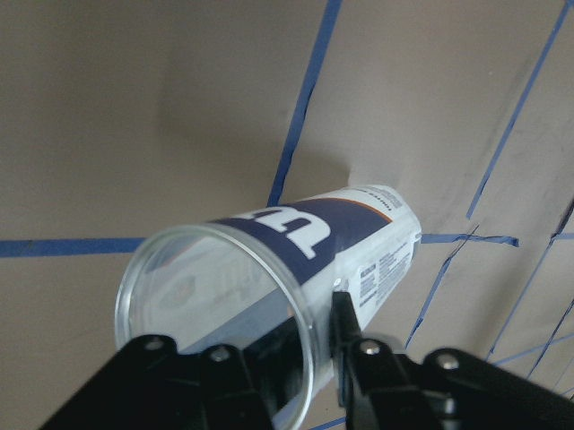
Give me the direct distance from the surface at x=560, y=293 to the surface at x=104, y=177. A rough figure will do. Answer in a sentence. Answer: Measured in 3D, the distance from the surface at x=560, y=293 to the surface at x=104, y=177 is 75 centimeters.
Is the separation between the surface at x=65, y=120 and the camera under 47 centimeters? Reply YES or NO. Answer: YES
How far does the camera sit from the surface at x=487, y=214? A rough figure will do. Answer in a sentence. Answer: The camera sees the surface at x=487, y=214 at a depth of 45 centimeters.
